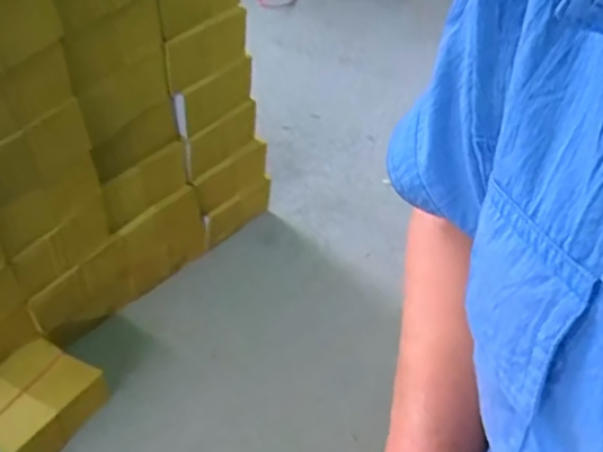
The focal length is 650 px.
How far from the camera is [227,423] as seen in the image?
1268 mm

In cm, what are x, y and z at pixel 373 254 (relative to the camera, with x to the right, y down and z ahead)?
(19.3, 7.6, 175.3)

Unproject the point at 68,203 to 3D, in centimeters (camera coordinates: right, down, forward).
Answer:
(-43.5, -4.2, 121.5)

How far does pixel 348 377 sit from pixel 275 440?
21.6cm

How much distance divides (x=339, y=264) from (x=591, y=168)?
4.932 ft

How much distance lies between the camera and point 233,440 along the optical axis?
1.246 metres

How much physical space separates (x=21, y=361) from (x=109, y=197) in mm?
357

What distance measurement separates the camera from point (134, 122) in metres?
1.278

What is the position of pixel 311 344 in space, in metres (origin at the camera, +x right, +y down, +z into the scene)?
(0.022, 0.263, 1.441)

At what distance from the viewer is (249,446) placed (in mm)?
1246

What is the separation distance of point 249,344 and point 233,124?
0.531m

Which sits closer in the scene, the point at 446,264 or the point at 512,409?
the point at 512,409

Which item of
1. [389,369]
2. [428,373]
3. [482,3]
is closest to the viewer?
[482,3]

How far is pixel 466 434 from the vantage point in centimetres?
32.3

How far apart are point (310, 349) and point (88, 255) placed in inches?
20.13

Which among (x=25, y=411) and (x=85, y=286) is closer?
(x=25, y=411)

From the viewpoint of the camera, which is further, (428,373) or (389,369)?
(389,369)

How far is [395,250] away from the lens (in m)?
1.759

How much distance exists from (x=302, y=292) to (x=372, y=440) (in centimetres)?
41.2

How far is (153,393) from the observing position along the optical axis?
1298 millimetres

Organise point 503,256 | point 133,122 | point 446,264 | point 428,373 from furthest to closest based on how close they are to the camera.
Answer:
point 133,122 → point 446,264 → point 428,373 → point 503,256

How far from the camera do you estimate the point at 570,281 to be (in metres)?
0.203

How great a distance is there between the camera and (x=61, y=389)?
1.184 metres
